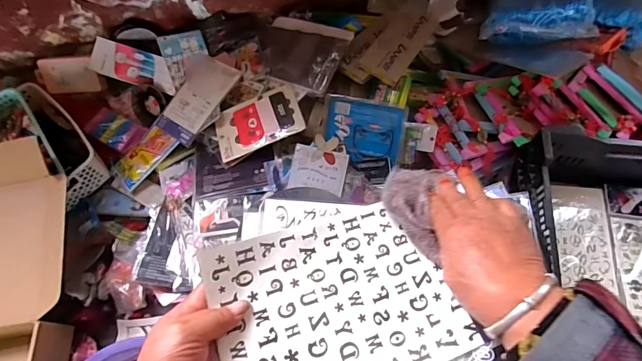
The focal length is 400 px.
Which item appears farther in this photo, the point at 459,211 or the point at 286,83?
the point at 286,83

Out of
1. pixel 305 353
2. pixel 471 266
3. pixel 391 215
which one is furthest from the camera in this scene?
pixel 391 215

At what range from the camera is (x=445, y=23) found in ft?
3.184

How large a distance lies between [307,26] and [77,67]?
1.821 feet

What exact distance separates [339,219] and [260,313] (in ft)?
0.379

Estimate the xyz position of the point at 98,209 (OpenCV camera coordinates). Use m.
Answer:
(-0.471, 0.061, 0.883)

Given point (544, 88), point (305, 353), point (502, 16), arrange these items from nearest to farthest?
point (305, 353) → point (544, 88) → point (502, 16)

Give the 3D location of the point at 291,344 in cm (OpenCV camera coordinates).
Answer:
(-2.4, 13.9, 34.5)

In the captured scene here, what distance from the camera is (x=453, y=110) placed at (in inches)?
31.65

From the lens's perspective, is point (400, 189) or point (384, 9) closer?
point (400, 189)

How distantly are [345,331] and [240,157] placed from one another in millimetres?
525

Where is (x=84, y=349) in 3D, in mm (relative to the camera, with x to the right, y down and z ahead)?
(-440, 317, 782)

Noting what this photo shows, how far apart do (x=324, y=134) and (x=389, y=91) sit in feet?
0.539

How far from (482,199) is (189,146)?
65.5 centimetres

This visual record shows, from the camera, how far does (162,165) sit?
86.0 centimetres

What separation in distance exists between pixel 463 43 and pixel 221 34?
573 millimetres

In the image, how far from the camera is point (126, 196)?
870 millimetres

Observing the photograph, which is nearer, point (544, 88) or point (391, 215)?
point (391, 215)

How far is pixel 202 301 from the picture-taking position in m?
0.341

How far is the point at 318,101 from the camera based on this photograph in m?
0.856

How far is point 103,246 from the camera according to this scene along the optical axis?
32.88 inches

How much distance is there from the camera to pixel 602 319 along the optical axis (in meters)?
0.260

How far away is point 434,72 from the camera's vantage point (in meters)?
0.913
